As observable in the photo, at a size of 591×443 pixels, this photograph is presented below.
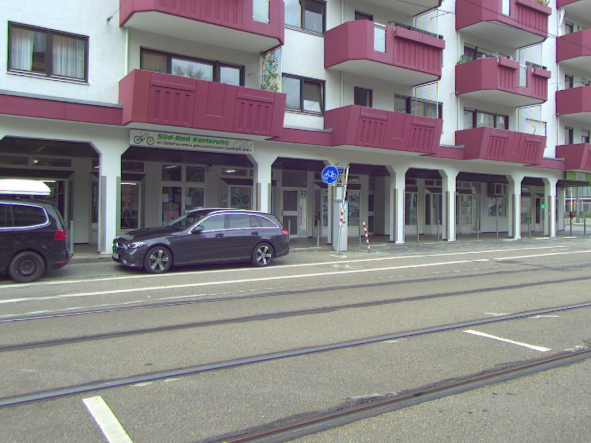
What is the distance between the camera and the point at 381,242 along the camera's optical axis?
19.1 m

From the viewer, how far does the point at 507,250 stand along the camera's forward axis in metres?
17.2

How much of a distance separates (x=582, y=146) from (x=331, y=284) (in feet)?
73.1

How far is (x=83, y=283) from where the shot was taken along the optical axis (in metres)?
9.20

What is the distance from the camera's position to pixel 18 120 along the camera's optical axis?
39.7 ft

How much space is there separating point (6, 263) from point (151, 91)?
17.6 ft

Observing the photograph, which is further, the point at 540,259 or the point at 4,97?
the point at 540,259

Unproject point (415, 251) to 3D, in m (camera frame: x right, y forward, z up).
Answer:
(3.86, 16.44, -0.93)

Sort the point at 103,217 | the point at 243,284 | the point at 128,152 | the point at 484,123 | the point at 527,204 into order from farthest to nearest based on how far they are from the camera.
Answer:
the point at 527,204
the point at 484,123
the point at 128,152
the point at 103,217
the point at 243,284

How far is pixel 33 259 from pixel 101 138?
429 centimetres

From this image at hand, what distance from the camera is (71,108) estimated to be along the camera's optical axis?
1236 cm

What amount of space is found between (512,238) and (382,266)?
12.9 metres

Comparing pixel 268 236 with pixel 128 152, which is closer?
pixel 268 236

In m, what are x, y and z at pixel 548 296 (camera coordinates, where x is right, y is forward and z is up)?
(4.08, 8.30, -1.16)

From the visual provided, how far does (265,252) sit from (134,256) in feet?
11.4

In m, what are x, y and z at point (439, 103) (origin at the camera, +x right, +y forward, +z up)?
(6.20, 21.57, 4.91)

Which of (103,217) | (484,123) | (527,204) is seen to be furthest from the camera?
(527,204)

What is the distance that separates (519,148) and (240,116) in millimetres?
14341

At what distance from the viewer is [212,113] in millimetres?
13753

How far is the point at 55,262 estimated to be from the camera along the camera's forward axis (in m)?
10.5

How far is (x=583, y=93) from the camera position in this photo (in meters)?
25.6

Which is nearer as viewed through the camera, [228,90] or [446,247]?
[228,90]

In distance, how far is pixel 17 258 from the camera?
10.0 m
